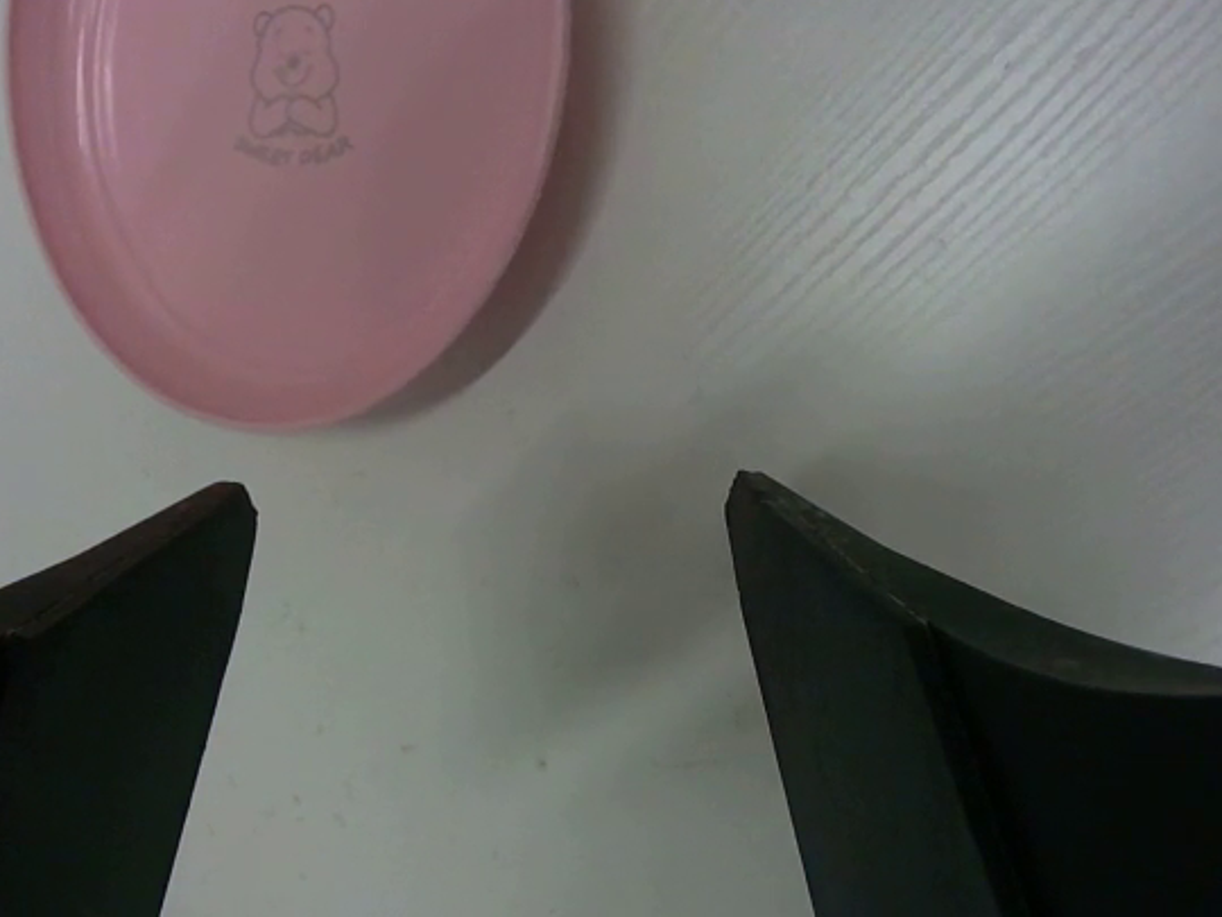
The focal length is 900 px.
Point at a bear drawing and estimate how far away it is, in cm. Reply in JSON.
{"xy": [297, 73], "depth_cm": 25.6}
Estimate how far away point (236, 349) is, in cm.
26.7
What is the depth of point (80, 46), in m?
0.290
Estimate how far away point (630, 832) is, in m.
0.235
